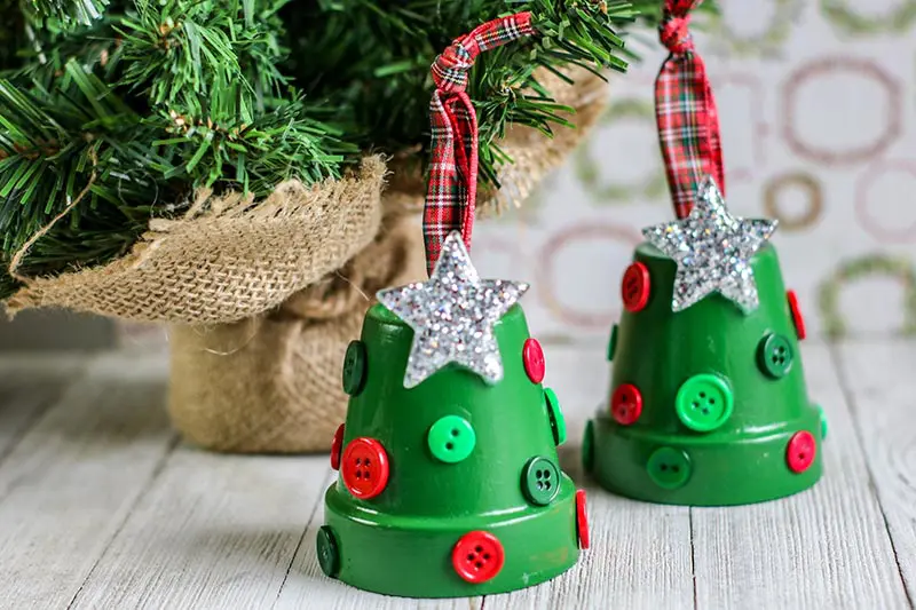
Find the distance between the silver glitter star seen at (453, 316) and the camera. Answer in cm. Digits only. 45.9
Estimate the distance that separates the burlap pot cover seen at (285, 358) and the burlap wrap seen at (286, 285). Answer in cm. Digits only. 4.7
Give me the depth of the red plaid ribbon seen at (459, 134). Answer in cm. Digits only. 47.8
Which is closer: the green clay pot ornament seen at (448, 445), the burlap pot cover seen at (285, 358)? green clay pot ornament
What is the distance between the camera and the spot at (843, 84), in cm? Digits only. 67.9
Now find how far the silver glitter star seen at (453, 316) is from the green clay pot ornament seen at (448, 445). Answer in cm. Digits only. 3.0
